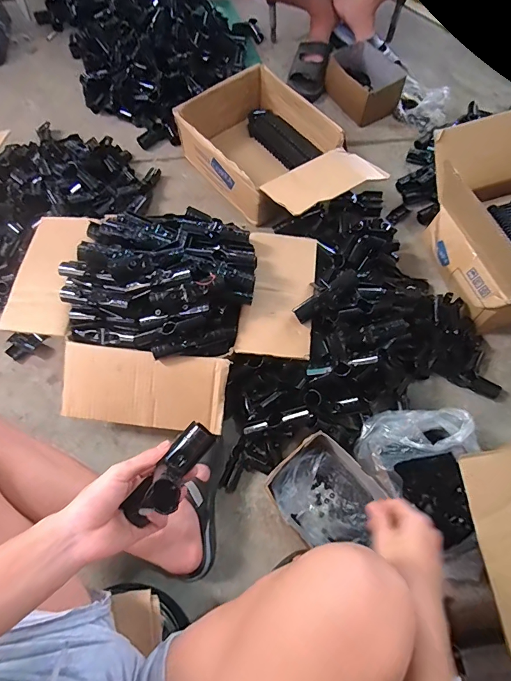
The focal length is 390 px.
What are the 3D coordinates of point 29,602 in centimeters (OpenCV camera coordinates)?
(-21.2, 24.4, 36.2)

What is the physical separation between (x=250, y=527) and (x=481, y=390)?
1.724 ft

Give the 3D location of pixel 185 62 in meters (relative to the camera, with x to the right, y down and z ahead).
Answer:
(-0.194, -0.773, 1.078)

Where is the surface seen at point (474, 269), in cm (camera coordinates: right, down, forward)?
(43.7, -14.1, 77.4)

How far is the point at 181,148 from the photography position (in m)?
1.072

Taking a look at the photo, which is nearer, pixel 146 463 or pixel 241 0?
pixel 146 463

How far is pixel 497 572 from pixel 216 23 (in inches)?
59.77

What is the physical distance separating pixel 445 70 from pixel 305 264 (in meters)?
0.904

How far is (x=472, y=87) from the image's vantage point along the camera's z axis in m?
1.130

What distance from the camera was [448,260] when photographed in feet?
2.711

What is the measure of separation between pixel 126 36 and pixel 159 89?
0.639 feet

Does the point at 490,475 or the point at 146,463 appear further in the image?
the point at 490,475

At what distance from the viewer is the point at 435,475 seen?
2.366 feet

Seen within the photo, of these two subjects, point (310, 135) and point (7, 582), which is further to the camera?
point (310, 135)

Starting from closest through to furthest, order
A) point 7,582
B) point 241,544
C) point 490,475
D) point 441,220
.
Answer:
point 7,582, point 490,475, point 241,544, point 441,220

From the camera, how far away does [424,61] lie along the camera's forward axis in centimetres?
117.5

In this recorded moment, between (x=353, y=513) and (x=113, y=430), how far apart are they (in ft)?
1.593

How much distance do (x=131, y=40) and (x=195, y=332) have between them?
957 mm

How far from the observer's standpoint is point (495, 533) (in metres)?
0.561

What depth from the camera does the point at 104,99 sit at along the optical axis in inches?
43.00

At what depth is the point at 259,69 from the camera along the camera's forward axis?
0.989m

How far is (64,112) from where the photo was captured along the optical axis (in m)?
1.171

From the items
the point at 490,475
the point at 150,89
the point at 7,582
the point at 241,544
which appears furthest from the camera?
the point at 150,89
